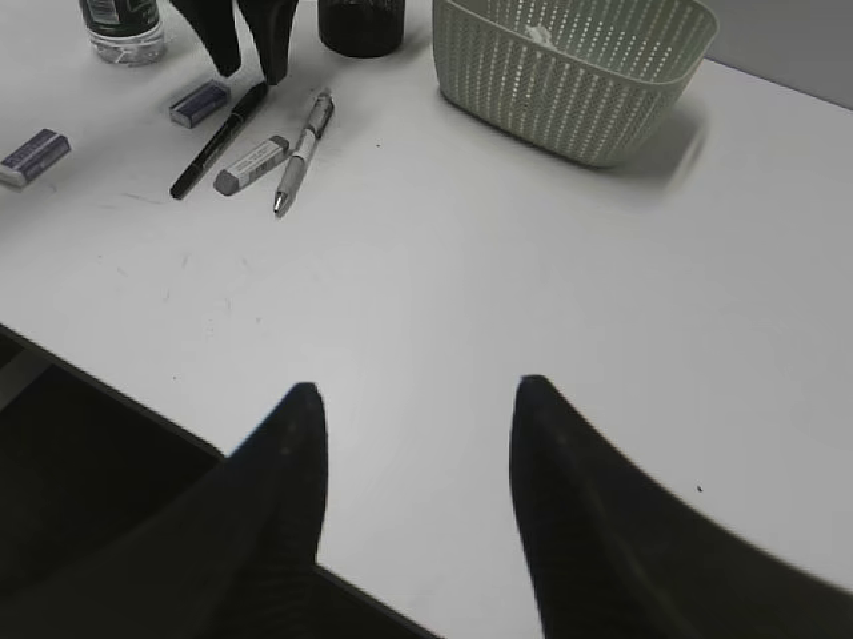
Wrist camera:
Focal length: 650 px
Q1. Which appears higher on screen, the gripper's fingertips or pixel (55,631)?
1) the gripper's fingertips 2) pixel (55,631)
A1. 1

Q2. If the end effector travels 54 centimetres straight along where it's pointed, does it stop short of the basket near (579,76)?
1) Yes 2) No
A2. 2

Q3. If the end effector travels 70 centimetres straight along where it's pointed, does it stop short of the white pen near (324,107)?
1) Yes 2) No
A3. 2

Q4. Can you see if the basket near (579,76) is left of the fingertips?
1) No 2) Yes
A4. 1

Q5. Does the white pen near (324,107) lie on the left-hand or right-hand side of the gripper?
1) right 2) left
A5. 2

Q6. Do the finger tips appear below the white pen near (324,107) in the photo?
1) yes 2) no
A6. 1

